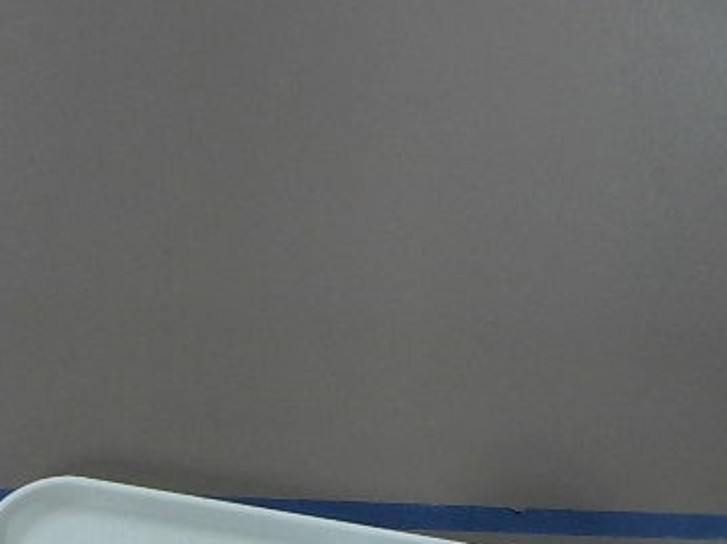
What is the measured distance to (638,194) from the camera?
0.422 m

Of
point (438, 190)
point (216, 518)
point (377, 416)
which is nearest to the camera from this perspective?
point (216, 518)

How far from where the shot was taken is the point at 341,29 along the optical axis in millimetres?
429

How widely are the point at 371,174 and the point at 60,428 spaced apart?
0.166m

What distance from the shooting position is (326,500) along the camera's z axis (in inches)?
14.58

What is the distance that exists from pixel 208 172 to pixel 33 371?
0.357 ft

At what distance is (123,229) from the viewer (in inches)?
15.42

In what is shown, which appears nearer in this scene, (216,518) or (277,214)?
(216,518)

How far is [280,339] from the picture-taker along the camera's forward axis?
386 mm

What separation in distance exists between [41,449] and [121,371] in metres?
0.042

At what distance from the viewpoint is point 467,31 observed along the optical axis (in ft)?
1.429

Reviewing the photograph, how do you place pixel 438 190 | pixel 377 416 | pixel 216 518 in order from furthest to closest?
pixel 438 190, pixel 377 416, pixel 216 518

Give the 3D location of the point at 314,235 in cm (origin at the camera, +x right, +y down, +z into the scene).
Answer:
(-2.1, -1.6, 40.0)

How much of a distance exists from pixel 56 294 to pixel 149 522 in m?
0.099

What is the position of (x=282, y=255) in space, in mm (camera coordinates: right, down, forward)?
(-34, -7, 396)

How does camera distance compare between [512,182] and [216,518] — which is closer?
[216,518]

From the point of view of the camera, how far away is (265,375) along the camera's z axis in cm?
38.1

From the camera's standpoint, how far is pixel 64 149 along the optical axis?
15.68 inches

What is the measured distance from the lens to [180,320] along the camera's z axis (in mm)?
383

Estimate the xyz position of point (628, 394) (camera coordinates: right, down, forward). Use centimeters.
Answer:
(10.9, 5.1, 39.6)

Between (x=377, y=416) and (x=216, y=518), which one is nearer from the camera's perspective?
(x=216, y=518)

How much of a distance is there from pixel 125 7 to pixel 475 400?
0.231 meters

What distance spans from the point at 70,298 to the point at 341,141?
0.434 feet
